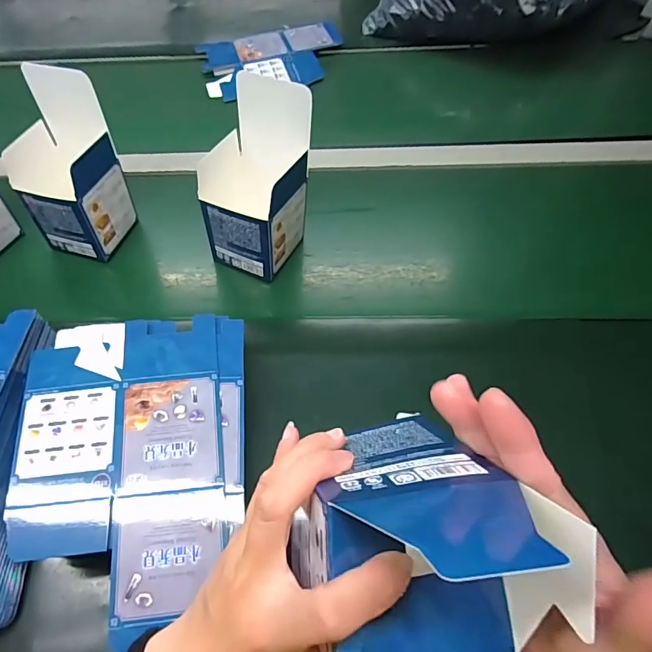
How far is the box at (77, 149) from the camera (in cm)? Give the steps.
Edges: (30, 62), (96, 260)
Actual size ~ 23.3 cm
Apparent size = sqrt((96 - 30)**2 + (260 - 62)**2) = 209 px
Focal length ~ 450 px
Distance = focal length * actual size / apparent size = 450 * 23.3 / 209 = 50.2 cm
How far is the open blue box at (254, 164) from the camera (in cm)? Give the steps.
Edges: (258, 73), (244, 272)
Actual size ~ 20.9 cm
Apparent size = sqrt((258 - 244)**2 + (272 - 73)**2) = 199 px
Distance = focal length * actual size / apparent size = 450 * 20.9 / 199 = 47.3 cm
